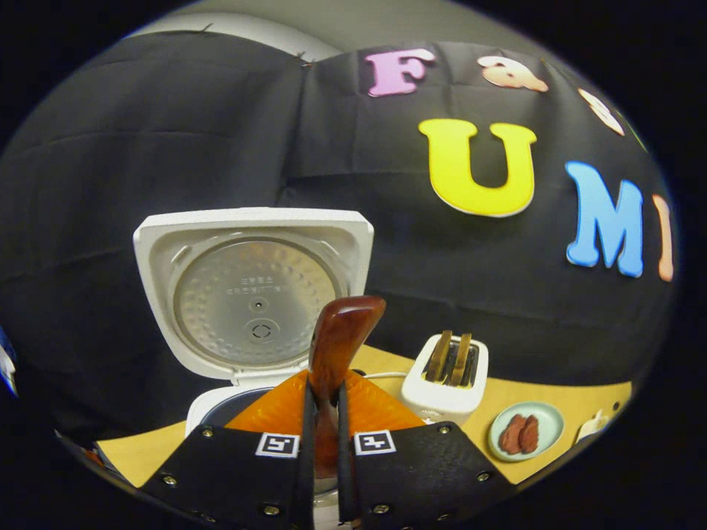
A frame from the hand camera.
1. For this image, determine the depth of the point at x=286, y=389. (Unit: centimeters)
Roughly 10.8 centimeters from the viewpoint.
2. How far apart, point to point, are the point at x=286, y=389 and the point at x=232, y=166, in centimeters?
About 87.8 centimeters, straight-line.
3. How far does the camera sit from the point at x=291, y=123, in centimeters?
78.1 centimeters, roughly.
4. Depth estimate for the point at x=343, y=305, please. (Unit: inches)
Roughly 3.6 inches.
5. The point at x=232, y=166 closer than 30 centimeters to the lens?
No.
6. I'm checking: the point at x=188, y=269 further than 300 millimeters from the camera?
No.
